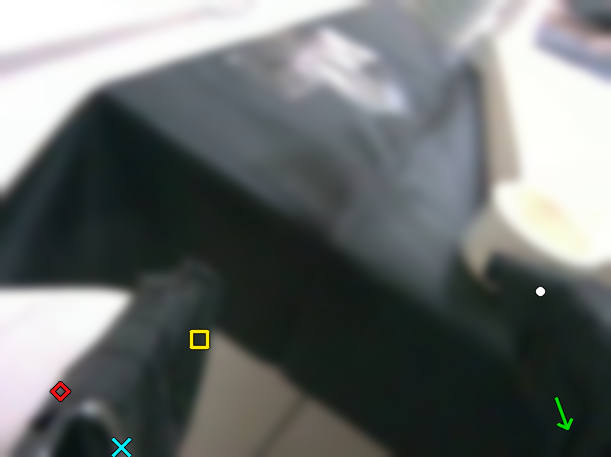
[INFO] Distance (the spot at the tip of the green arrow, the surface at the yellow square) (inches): 2.6
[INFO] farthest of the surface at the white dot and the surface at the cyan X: surface at the white dot
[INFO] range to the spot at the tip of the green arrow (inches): 2.8
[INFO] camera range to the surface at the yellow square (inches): 3.4
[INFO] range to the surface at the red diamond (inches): 2.5
